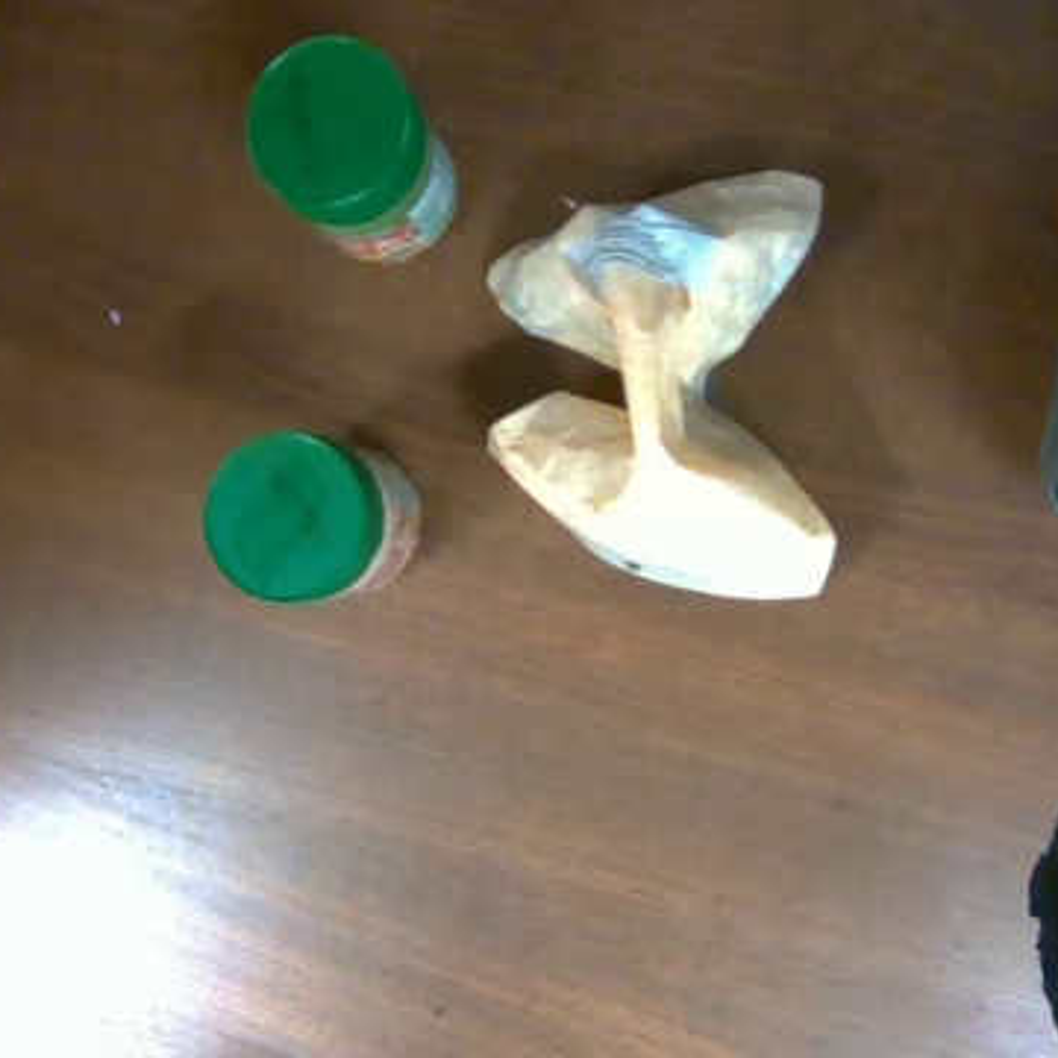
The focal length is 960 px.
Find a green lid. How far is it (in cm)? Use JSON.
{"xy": [295, 498], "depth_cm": 36.0}
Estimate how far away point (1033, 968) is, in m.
0.401
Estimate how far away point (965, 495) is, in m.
0.407
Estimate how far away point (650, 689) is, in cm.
42.4
